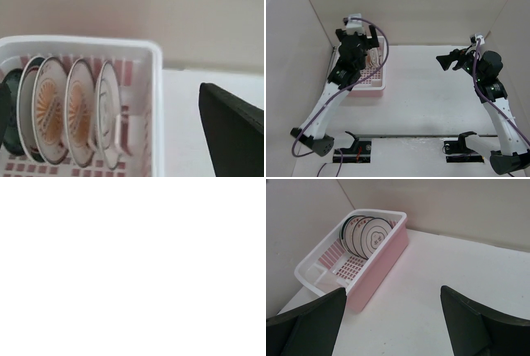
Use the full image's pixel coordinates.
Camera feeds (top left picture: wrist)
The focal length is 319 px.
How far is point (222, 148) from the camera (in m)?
0.119
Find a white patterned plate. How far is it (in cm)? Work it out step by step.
Pixel: (108, 114)
Opposite edges: (108, 60), (108, 165)
Size in the image = 165 - 60 = 105 px
Actual size ≈ 17.6 cm
Distance = focal length * actual size / size in the image = 319 * 17.6 / 105 = 53.5 cm
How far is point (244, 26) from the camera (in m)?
0.620
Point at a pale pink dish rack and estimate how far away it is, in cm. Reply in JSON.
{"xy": [153, 99], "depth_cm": 50.3}
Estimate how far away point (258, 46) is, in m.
0.660
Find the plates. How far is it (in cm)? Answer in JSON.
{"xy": [68, 112], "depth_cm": 49.3}
